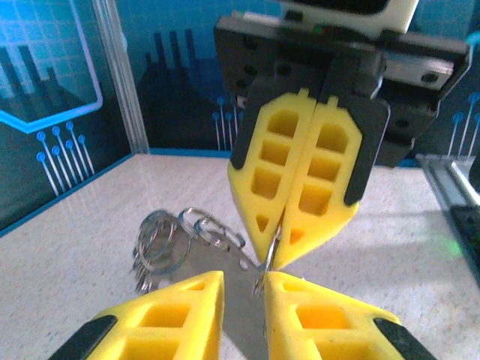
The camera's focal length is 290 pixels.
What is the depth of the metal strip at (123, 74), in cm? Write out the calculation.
Physical span ≈ 5.0 cm
Opposite edges: (112, 78), (131, 73)
Span in the image = √((131 − 112)² + (78 − 73)²) = 20 px
Depth = focal length × physical span / span in the image = 290 × 5.0 / 20 = 72.5 cm
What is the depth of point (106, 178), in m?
0.69
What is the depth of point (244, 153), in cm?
11.2
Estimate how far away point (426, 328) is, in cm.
28.6
